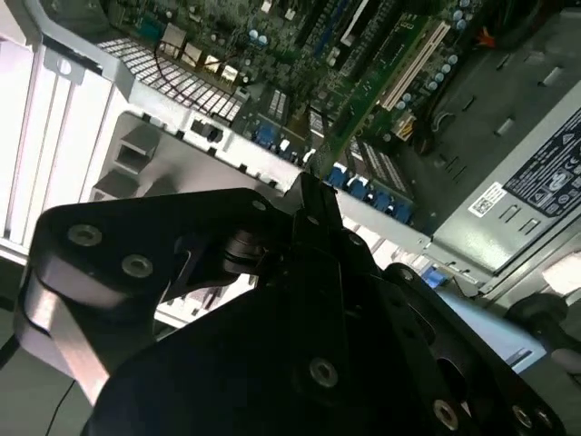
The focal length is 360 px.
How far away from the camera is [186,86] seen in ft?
0.932

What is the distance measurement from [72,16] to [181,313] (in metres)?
0.424

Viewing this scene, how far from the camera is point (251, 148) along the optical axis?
22.8 centimetres

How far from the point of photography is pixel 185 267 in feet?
0.328

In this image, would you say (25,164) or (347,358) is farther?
(25,164)

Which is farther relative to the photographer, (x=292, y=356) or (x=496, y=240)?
(x=496, y=240)

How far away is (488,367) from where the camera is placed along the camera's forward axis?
9.3 cm

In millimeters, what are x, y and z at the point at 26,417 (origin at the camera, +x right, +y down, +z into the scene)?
(-1146, 882, 1555)

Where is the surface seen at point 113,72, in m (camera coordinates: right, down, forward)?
(-0.110, -0.089, 0.222)

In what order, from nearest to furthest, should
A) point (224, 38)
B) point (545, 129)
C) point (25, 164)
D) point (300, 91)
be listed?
point (545, 129) < point (224, 38) < point (300, 91) < point (25, 164)

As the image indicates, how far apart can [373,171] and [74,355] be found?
10.46 inches

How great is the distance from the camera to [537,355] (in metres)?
0.519

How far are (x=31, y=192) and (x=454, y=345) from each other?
517 mm

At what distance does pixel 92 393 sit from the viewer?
6.9 cm

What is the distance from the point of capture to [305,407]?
6.4cm

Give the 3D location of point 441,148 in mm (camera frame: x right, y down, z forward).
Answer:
(130, -57, 305)

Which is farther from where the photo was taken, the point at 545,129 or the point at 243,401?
the point at 545,129

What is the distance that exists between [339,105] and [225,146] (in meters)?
0.174

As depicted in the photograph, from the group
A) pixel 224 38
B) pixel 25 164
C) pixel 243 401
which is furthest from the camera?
pixel 25 164

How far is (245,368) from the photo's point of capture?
0.218 ft

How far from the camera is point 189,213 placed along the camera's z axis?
0.323 ft
